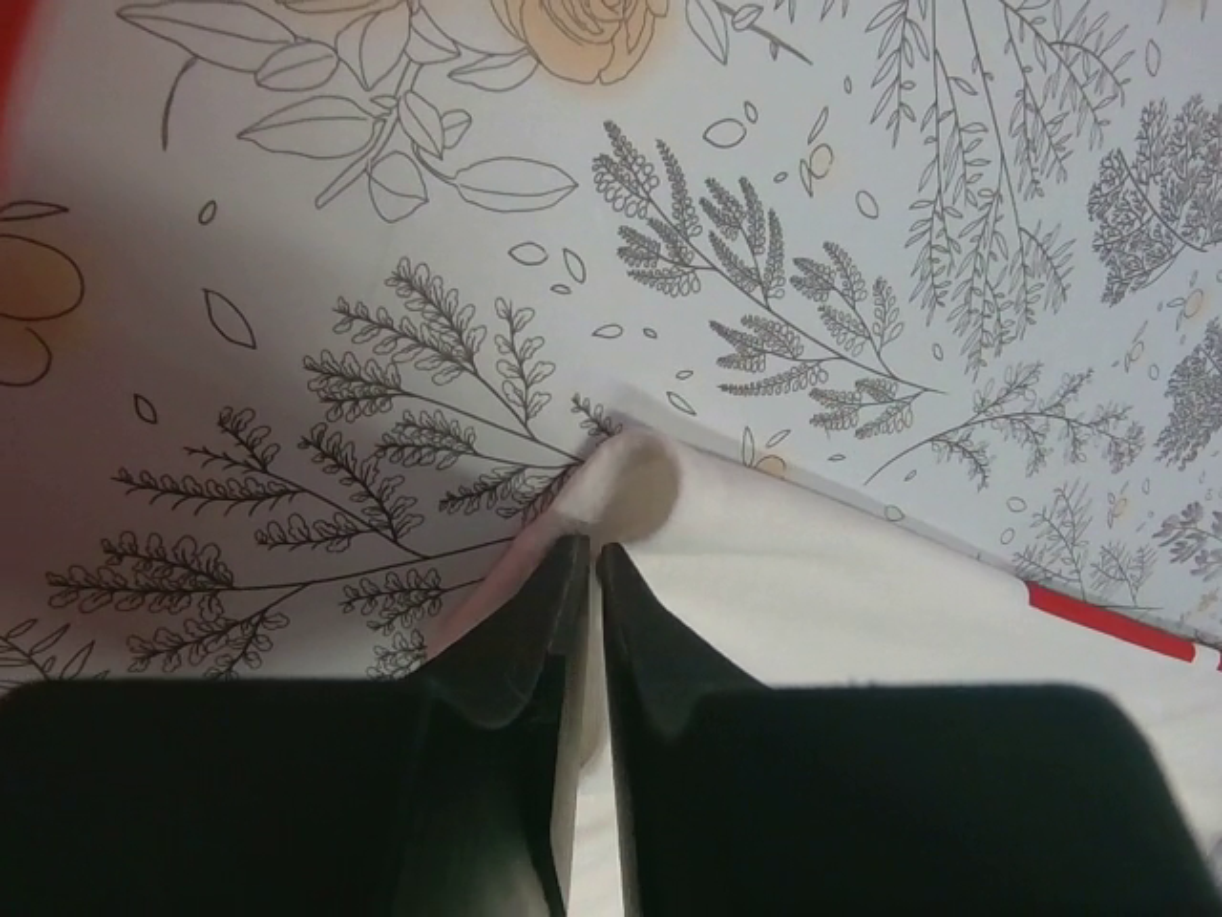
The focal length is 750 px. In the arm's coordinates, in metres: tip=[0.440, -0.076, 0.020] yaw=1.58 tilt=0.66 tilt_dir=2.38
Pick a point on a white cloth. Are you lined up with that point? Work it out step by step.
White cloth: at (812, 591)
Where the gripper would land if lowered vertically: (589, 555)
Offset right in the image ≈ 0.065 m
Offset up in the image ≈ -0.030 m
Image right, in the arm's axes = (cos(yaw), sin(yaw)) = (cos(1.58), sin(1.58)) = (-0.009, 1.000)
Image up, in the arm's axes = (-sin(yaw), cos(yaw)) = (-1.000, -0.009)
Move = offset right × image right + offset up × image up = 0.065 × (-0.009, 1.000) + (-0.030) × (-1.000, -0.009) = (0.029, 0.065) m
Goal = tip + move = (0.440, -0.076) + (0.029, 0.065) = (0.469, -0.011) m
Distance to move = √(0.029² + 0.065²) = 0.071 m
Lined up (within 0.02 m)? 0.071 ≥ 0.02, so no
